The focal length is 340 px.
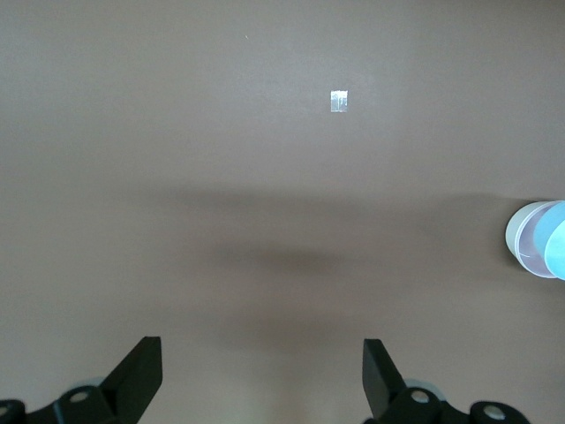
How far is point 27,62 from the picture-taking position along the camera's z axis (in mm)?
497

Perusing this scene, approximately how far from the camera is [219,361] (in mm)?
620

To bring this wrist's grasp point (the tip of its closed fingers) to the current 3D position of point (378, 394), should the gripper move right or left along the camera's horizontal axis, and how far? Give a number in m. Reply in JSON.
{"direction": "right", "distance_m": 0.044}

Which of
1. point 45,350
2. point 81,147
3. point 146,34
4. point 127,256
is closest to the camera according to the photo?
point 146,34

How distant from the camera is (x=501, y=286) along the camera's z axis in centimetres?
57.0

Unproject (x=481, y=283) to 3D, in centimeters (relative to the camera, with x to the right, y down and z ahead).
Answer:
(33.0, 11.3, 57.0)

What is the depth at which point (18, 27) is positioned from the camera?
1.592 ft

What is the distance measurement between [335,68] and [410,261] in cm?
32.4

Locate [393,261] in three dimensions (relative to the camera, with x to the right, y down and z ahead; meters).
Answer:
(0.178, 0.075, 0.564)

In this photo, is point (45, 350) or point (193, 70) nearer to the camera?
point (193, 70)

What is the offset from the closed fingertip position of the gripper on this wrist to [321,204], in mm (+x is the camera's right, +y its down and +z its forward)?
(68, -80, 378)

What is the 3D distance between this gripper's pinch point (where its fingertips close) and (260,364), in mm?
501

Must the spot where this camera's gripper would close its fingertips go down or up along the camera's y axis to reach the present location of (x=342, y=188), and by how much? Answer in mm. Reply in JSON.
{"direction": "up", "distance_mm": 105}

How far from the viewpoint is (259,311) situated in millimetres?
592

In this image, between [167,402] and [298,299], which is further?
[167,402]

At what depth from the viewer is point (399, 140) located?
51.4cm

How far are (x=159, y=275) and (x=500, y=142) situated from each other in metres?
0.58

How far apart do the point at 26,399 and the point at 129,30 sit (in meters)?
0.70

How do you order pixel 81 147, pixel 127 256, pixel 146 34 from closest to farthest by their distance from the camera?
pixel 146 34, pixel 81 147, pixel 127 256

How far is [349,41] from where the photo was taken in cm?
48.1

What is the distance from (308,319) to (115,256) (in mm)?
346

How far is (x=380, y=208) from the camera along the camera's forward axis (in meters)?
0.54

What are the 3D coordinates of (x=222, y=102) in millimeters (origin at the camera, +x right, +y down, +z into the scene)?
(-94, -168, 506)

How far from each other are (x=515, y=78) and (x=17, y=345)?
3.088 feet

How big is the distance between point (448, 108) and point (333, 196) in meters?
0.21

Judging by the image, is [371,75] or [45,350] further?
[45,350]

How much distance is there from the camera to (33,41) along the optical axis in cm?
48.9
